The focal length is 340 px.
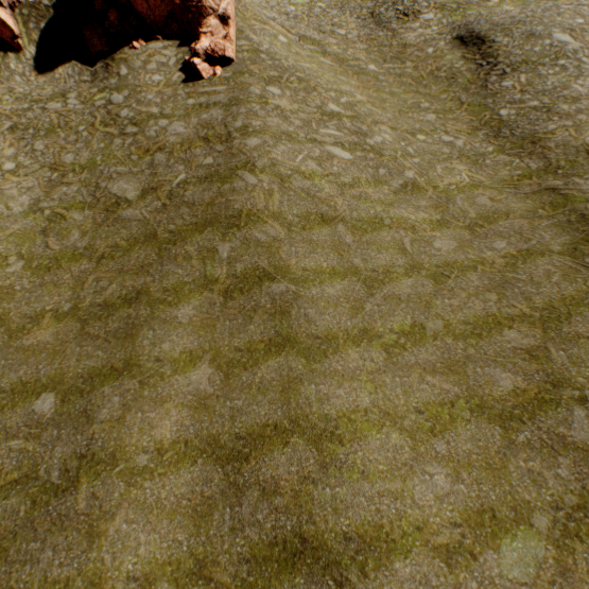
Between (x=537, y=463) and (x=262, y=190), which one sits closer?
(x=537, y=463)

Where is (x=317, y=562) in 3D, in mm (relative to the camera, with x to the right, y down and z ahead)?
(652, 7163, 9401)

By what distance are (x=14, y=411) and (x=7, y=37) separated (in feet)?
81.0

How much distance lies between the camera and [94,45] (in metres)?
23.7

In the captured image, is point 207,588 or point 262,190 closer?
point 207,588

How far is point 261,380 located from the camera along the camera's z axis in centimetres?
1237

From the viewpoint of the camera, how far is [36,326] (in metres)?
14.9

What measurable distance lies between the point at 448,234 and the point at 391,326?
656cm

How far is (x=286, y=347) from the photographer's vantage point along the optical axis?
1291cm

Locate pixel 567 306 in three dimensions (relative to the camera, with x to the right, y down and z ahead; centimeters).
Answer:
(1067, 44, 1283)

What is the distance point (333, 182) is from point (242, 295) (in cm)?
825

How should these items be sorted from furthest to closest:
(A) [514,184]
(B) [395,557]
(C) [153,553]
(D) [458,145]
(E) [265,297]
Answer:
(D) [458,145] → (A) [514,184] → (E) [265,297] → (C) [153,553] → (B) [395,557]

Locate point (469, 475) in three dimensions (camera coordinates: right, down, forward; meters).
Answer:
(5.33, 5.47, 10.32)

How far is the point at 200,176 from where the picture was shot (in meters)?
17.7

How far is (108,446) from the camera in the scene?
459 inches

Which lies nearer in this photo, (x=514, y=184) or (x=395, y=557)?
(x=395, y=557)

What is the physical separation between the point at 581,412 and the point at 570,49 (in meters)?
30.0

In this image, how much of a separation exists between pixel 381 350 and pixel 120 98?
22513 millimetres

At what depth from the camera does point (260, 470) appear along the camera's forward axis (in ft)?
35.2

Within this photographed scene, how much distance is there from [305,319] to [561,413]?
29.9 ft

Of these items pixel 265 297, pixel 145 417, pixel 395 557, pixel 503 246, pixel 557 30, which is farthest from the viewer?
pixel 557 30

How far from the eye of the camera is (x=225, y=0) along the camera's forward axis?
77.6ft

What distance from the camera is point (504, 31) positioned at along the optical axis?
28125mm
